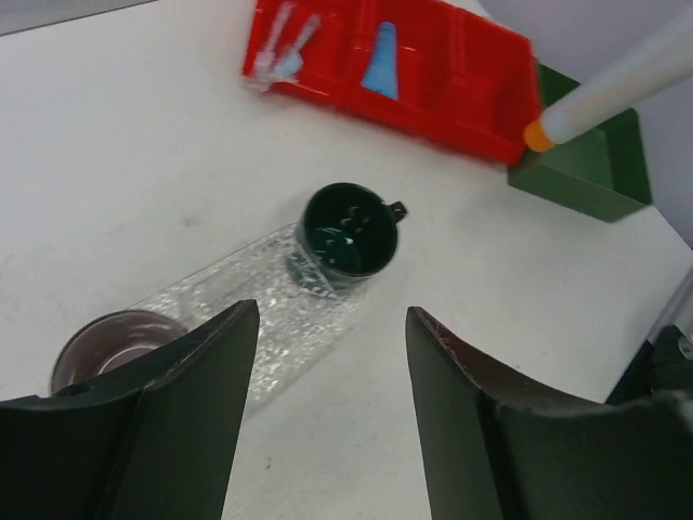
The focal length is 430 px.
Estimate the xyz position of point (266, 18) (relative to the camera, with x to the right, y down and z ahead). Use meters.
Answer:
(-0.086, -0.272, 0.467)

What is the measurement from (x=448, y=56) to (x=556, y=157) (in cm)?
23.9

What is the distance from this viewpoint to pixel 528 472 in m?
0.056

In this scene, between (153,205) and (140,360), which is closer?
(140,360)

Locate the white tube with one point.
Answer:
(606, 87)

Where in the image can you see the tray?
[232, 298]

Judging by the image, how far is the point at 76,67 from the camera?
1.396 ft

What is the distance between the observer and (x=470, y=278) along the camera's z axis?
0.502 m

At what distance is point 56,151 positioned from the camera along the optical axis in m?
0.391

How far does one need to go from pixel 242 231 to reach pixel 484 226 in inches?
11.88

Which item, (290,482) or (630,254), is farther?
(630,254)

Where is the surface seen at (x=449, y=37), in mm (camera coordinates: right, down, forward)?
(132, -283, 527)

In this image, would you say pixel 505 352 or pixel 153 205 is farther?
pixel 505 352

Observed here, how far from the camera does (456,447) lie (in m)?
0.080

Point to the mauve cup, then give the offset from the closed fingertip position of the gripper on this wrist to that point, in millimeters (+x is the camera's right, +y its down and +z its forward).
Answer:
(108, 347), offset (-170, 44, 165)

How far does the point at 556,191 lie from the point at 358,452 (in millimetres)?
427

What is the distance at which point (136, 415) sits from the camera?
65mm

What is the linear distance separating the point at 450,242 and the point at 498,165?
0.158 metres

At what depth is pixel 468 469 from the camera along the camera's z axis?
7.2 cm

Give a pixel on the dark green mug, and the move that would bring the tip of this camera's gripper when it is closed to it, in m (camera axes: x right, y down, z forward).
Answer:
(349, 233), offset (0.010, -0.050, 0.296)

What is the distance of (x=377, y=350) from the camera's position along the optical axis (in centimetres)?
43.2
